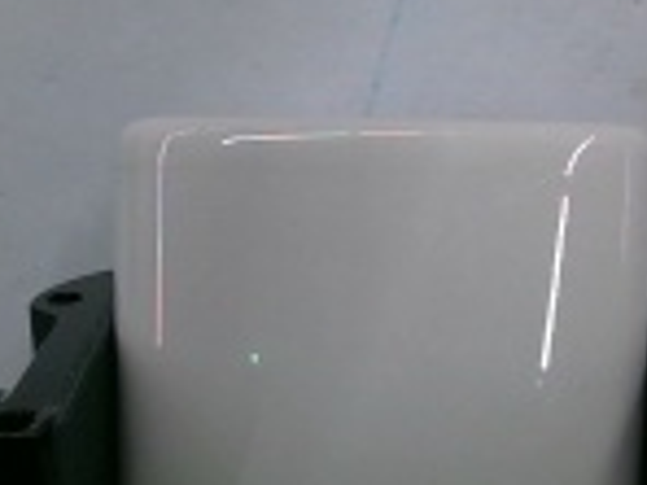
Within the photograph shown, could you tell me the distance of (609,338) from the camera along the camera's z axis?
0.237 ft

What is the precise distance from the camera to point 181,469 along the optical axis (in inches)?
2.81

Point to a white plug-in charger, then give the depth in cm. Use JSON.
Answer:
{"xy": [382, 399], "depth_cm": 7.1}

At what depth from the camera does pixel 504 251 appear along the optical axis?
7.2 centimetres

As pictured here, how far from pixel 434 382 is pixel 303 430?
0.011 metres

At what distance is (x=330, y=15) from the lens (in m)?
0.109

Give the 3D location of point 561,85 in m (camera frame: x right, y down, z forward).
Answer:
(0.026, -0.017, 0.109)

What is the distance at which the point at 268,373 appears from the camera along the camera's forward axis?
0.234ft

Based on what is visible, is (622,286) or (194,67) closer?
(622,286)

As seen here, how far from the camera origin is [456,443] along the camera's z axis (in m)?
0.071

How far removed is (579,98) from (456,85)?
14 mm

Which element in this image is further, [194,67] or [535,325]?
[194,67]

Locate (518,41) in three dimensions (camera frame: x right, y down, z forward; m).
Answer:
(0.021, -0.022, 0.109)

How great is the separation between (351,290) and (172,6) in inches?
2.02

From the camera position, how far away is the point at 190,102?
0.109 metres

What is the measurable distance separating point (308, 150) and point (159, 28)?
43 millimetres

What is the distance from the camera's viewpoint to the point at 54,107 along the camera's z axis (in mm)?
108
